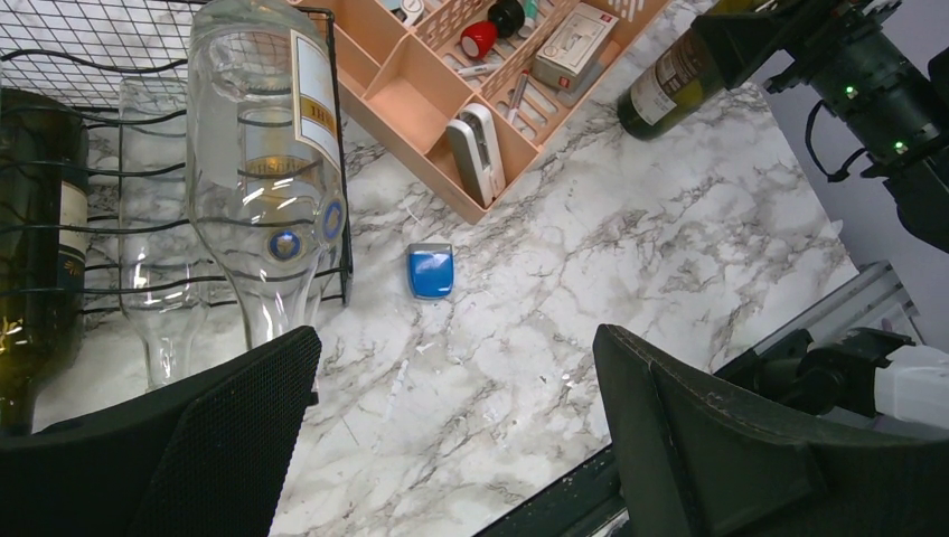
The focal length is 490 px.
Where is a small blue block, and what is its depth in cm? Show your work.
Pixel: (430, 256)
Endpoints: (430, 244), (430, 299)
Span in pixels = 299 − 244 = 55 px
True span ≈ 5.3 cm
Depth = focal length × true span ÷ span in pixels = 490 × 5.3 ÷ 55 = 47.2 cm
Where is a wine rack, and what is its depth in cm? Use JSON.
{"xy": [77, 44], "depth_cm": 43.2}
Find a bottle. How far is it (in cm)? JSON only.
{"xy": [44, 134], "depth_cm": 35.3}
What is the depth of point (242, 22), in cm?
29.0
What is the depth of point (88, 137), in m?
0.393
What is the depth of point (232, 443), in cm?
9.7
